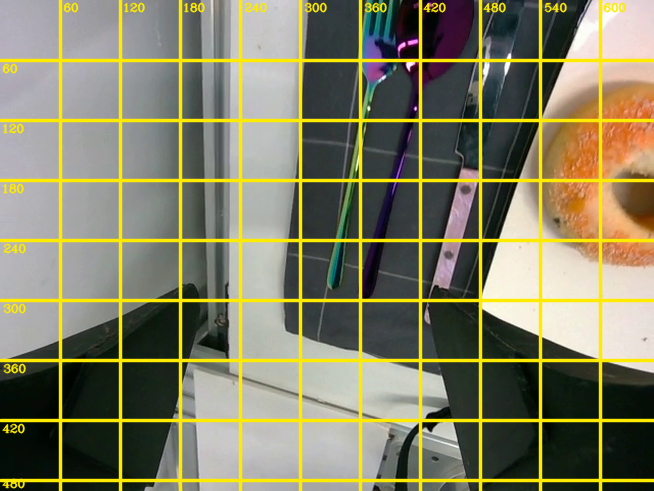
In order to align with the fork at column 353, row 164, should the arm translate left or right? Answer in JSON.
{"value": "right"}
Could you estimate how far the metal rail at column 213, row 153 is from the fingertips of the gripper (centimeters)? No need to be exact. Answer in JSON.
{"value_cm": 23}
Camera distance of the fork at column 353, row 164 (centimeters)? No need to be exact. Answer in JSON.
{"value_cm": 26}
